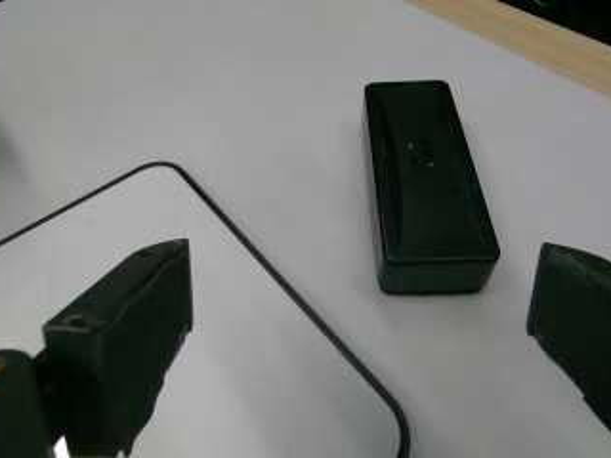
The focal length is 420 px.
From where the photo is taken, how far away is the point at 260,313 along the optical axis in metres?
0.185

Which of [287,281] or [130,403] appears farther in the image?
[287,281]

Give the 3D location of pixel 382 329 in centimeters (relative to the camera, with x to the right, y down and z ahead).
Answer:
(3.4, 4.4, 18.0)

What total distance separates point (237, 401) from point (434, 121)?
0.539 feet

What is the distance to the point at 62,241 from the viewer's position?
219mm

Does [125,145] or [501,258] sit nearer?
[501,258]

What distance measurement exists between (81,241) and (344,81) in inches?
7.62

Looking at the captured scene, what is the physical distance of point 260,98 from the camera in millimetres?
284

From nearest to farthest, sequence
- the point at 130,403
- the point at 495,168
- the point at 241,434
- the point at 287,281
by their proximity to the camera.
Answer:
1. the point at 130,403
2. the point at 241,434
3. the point at 287,281
4. the point at 495,168

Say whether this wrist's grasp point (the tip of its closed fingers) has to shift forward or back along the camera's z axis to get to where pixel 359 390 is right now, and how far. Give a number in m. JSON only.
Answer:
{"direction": "forward", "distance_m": 0.051}

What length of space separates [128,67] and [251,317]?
23.8 centimetres

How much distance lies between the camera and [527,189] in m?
0.220

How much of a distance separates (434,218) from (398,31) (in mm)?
207

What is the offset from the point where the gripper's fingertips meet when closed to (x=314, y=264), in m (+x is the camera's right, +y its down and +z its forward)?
(-0.008, 0.011, 0.090)

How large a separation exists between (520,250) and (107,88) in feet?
0.958

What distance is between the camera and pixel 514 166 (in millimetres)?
230

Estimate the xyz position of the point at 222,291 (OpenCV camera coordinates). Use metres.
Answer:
(-0.038, 0.029, 0.194)

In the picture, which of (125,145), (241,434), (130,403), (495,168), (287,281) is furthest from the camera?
(125,145)

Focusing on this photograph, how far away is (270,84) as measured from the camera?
0.293 meters

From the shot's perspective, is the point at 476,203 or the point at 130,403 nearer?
the point at 130,403

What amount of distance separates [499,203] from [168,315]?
189mm

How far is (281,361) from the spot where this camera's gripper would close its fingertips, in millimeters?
80

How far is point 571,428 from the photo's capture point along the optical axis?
0.497ft

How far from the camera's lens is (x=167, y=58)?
323 mm

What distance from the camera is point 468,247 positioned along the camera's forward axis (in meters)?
0.169

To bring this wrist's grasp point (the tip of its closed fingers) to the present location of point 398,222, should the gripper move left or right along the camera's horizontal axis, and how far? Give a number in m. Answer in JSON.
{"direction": "right", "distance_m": 0.028}

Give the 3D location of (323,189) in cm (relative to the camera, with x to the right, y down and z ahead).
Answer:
(1.0, -2.2, 23.0)
